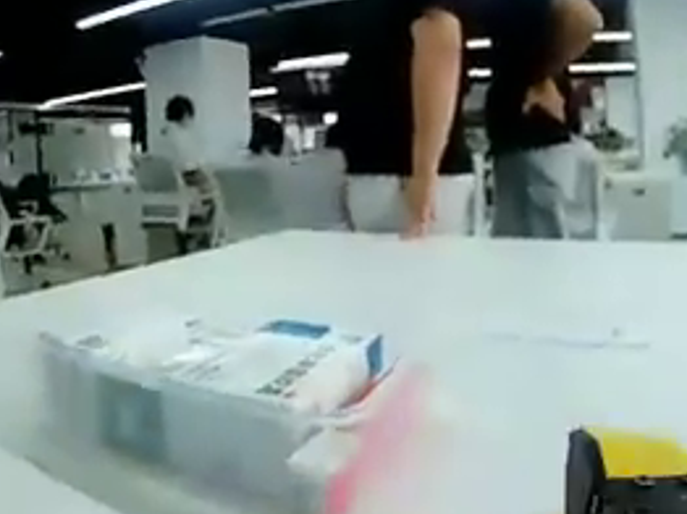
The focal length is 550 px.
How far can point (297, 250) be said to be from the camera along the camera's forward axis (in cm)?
81.3

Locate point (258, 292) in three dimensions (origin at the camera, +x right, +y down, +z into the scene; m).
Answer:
(-0.095, 0.040, 0.621)

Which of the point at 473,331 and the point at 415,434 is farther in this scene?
the point at 473,331

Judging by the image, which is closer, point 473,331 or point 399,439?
point 399,439

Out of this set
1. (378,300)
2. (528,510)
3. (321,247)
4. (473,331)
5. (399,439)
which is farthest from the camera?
(321,247)

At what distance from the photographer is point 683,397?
12.38 inches

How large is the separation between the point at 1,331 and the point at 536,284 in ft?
1.85

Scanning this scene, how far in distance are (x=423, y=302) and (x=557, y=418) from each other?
24.5cm

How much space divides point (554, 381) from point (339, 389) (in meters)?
0.17

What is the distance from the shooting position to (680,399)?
0.31 meters

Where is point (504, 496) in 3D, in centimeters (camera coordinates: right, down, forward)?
(8.6, 12.2, 25.7)

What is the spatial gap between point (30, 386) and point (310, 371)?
25.1 cm

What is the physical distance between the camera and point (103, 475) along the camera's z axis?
0.28m

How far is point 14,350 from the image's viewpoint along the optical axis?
44.7cm

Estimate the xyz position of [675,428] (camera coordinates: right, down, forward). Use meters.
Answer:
(0.205, 0.108, 0.283)

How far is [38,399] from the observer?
35.9 cm

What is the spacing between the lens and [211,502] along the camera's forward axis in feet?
0.86

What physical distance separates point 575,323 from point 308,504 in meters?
0.31

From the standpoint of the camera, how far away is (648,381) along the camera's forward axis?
0.34 m

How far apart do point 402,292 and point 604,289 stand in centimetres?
21.7

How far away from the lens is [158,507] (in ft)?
0.84

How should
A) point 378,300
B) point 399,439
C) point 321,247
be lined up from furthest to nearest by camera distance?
point 321,247
point 378,300
point 399,439

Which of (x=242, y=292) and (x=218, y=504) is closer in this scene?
(x=218, y=504)
